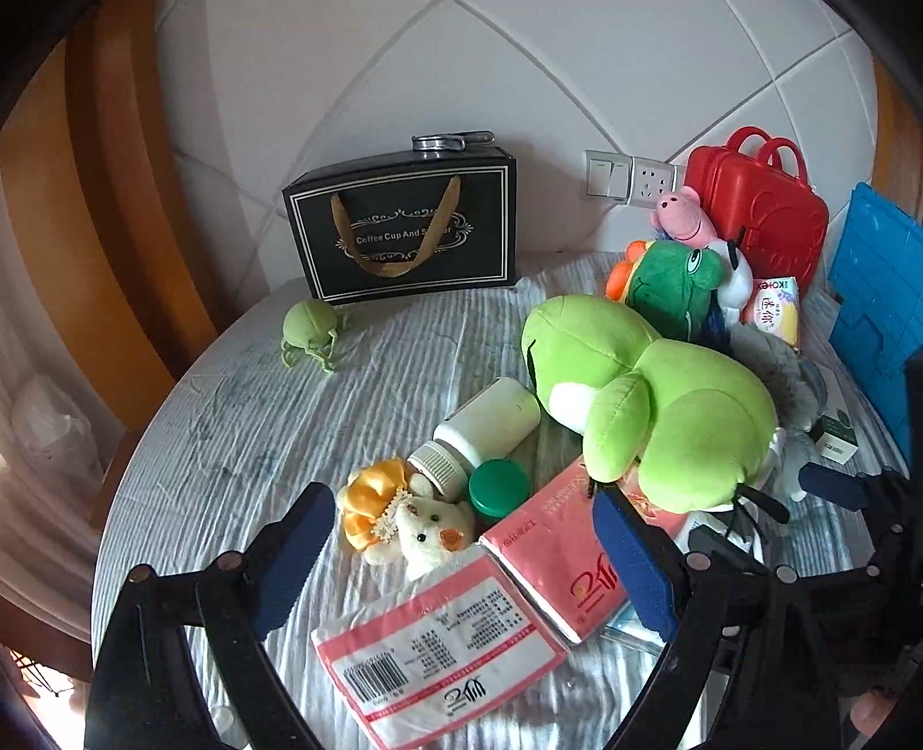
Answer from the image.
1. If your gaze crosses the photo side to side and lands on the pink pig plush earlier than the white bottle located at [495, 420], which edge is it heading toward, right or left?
left
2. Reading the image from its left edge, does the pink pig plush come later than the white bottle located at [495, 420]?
yes
